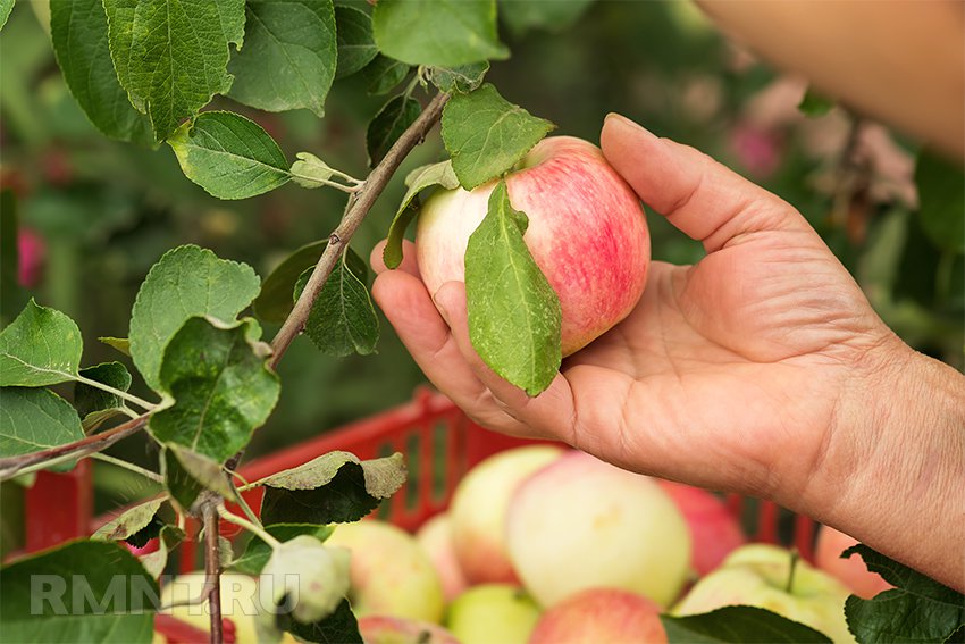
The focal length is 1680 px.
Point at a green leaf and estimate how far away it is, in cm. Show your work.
Position in the image: (511, 301)
Edge pixels: (493, 190), (531, 394)
Apparent span = √((531 - 493)² + (394 - 190)²) = 208 px
Physical span ≈ 6.3 cm
Depth = focal length × physical span / apparent span = 1680 × 6.3 / 208 = 50.9 cm
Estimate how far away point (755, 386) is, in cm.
58.9
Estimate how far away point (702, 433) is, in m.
0.574
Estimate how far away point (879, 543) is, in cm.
58.4
